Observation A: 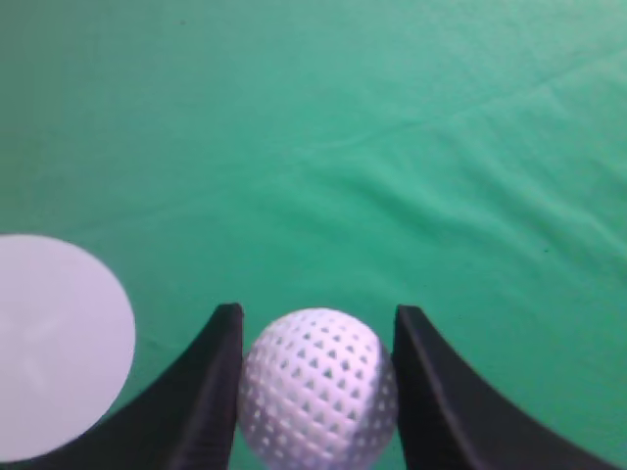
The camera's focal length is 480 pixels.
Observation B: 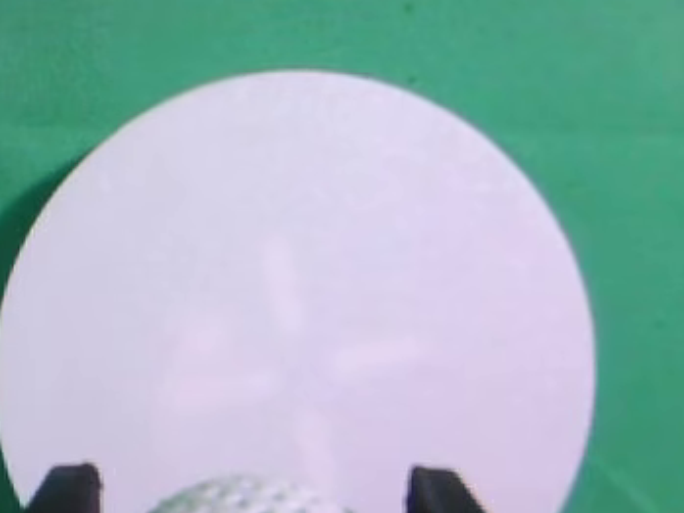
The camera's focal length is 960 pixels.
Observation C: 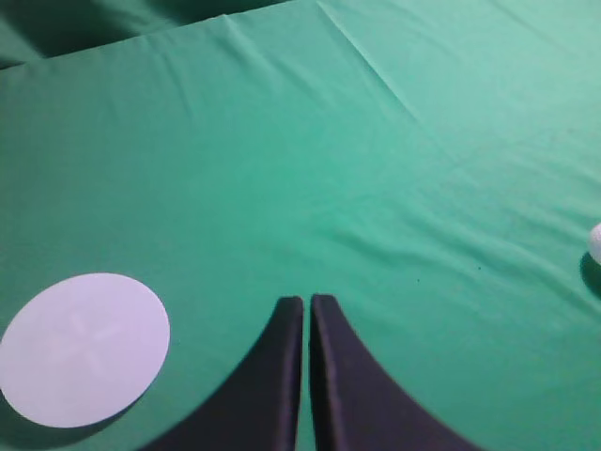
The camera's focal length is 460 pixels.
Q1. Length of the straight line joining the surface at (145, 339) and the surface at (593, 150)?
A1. Close to 45.1 cm.

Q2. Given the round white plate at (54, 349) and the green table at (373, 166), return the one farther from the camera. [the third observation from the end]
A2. That's the green table.

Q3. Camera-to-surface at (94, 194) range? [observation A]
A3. That's 28.2 cm.

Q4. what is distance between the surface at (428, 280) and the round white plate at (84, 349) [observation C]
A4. I'd say 27.1 cm.

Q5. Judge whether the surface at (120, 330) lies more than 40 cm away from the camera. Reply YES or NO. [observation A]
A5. NO

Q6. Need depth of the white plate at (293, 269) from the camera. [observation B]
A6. The depth is 18.9 cm.

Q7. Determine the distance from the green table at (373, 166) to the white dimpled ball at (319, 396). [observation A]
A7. Just about 22.1 cm.

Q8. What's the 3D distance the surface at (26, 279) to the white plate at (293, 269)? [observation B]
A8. Around 5.2 cm, point to point.

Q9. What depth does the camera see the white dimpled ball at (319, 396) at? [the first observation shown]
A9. I'd estimate 9.6 cm.

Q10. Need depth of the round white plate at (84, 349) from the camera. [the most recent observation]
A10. 34.5 cm or so.

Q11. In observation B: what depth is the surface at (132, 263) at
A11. Somewhere near 18.5 cm.

